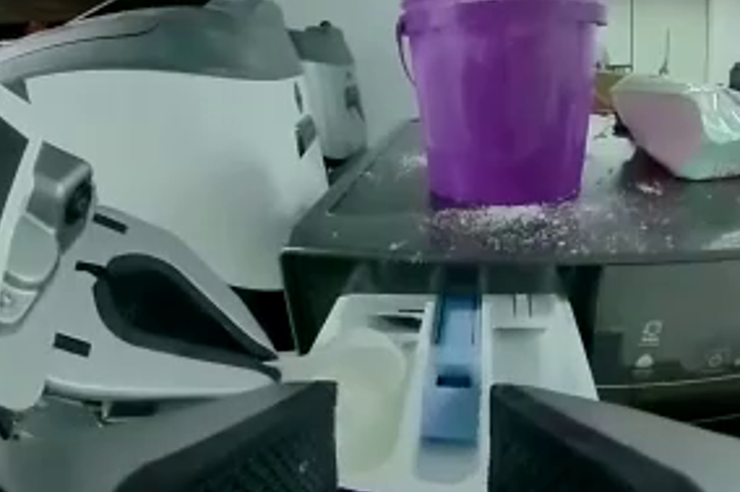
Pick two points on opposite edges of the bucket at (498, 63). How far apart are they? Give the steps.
True size ≈ 13.3 cm
Edges: (418, 88), (592, 88)
Size in pixels = 592 − 418 = 174 px
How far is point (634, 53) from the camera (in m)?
5.01
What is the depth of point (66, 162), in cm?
12.0
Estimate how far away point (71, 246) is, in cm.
13.0
